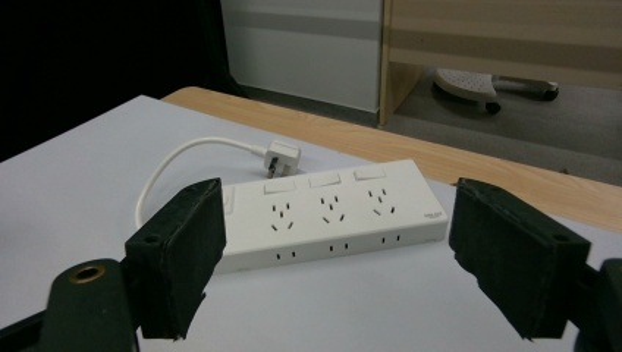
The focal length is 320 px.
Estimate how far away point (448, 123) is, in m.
1.547
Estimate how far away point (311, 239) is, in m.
0.256
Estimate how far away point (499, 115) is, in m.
1.564
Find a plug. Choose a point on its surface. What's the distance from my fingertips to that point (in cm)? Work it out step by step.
Where the fingertips would meet: at (335, 194), depth ≈ 11.2 cm
Plug: at (282, 160), depth ≈ 34.0 cm
Forward = object depth − fingertip depth = 34.0 − 11.2 = 22.8 cm
Right of the fingertips ≈ -3.9 cm
Down from the fingertips ≈ -2.3 cm
Distance = √(forward² + right² + down²) = √(22.8² + (-3.9)² + (-2.3)²) = 23.2 cm
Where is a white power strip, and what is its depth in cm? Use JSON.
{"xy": [346, 211], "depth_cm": 27.5}
